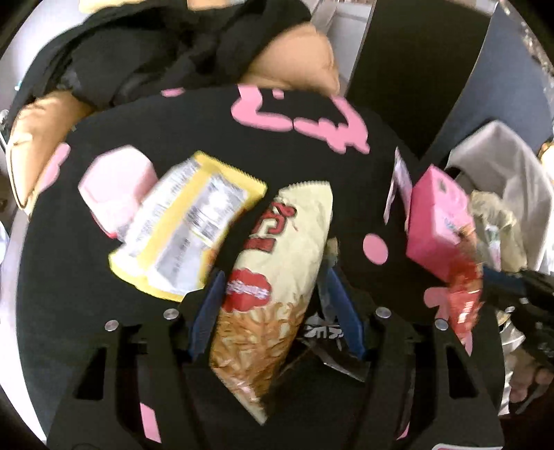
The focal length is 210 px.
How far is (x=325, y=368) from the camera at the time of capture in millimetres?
109

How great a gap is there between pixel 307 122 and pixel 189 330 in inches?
10.49

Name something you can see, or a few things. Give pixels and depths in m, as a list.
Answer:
- pink hexagonal box (114, 187): 0.115 m
- yellow packet (194, 228): 0.130 m
- cream noodle-snack bag (291, 222): 0.131 m
- black wrapper (325, 336): 0.118 m

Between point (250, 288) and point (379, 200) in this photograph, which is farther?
point (379, 200)

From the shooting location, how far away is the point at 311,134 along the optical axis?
242 millimetres

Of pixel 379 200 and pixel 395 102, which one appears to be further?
pixel 395 102

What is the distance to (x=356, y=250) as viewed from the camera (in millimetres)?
163

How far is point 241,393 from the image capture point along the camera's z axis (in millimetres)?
77

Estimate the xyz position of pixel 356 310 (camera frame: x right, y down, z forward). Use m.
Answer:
(0.034, 0.037, 0.078)

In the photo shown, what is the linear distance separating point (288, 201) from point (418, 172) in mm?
242

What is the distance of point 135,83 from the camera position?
0.25 metres

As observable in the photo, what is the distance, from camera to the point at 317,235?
0.13 metres

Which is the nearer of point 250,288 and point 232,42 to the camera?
point 250,288

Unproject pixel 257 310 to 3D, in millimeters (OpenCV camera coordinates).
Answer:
(-9, 44, 98)

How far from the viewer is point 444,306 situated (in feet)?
0.48

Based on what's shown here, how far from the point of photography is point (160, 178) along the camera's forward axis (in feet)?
0.54

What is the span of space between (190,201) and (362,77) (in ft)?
2.45

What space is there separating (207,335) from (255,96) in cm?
30.0
